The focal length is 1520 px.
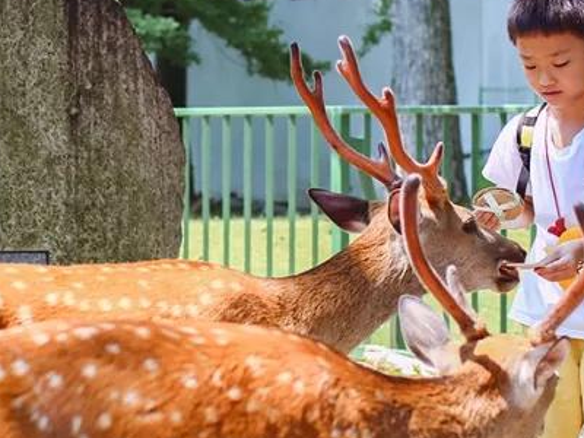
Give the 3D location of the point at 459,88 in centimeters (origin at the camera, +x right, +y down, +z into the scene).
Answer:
(225, -177, 2064)

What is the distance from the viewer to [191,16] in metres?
18.2

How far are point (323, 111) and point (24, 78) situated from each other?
1403mm

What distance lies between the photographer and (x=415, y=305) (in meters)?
3.25

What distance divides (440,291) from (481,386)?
10.9 inches

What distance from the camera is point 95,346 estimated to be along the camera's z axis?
2.63 meters

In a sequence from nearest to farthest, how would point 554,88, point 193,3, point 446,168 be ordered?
1. point 554,88
2. point 446,168
3. point 193,3

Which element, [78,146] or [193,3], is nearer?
[78,146]

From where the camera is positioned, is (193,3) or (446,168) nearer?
(446,168)

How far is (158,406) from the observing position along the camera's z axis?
8.38 feet

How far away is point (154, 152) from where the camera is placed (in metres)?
5.70

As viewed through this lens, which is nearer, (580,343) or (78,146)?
(580,343)

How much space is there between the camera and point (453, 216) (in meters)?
4.44

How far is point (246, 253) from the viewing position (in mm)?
8745

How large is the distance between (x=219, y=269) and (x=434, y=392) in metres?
1.06

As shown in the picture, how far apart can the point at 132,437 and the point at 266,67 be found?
52.0 ft

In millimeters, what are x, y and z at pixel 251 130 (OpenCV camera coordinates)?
(-226, -496, 8522)

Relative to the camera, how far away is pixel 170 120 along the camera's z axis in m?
5.76

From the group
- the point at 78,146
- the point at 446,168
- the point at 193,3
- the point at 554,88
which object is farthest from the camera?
the point at 193,3

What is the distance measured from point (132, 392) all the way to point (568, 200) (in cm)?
174

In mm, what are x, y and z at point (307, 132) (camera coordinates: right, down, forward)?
(107, -612, 10694)

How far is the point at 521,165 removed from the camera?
416 centimetres

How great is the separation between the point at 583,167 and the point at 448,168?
5.43m
